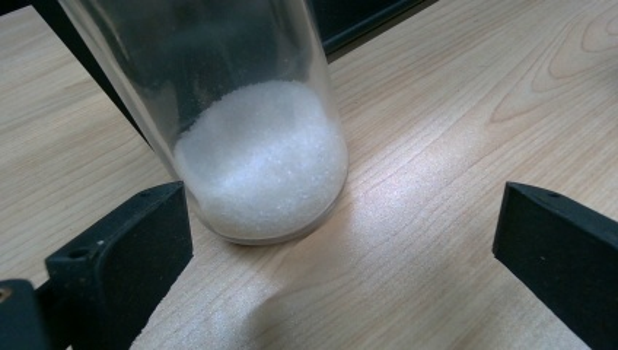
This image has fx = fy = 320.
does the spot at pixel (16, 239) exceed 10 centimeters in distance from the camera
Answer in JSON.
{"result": true}
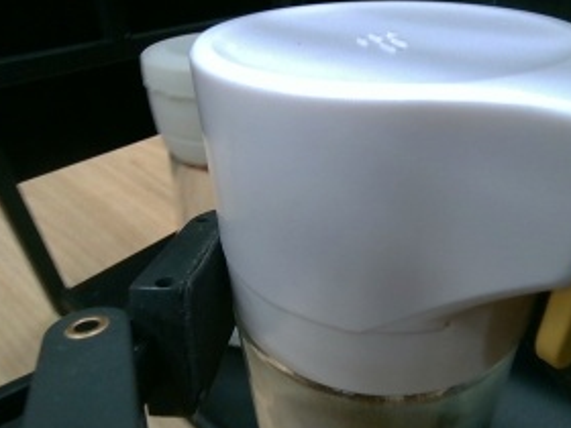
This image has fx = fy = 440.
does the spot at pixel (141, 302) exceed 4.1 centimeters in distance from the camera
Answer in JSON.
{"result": true}
